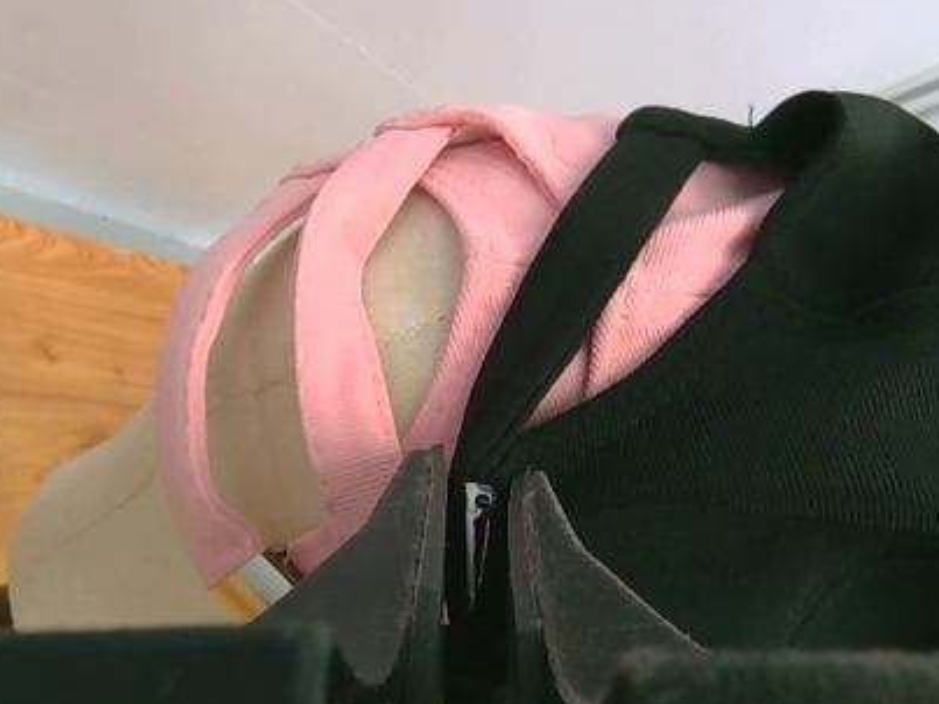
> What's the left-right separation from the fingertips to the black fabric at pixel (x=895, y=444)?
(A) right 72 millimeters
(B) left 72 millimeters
(A)
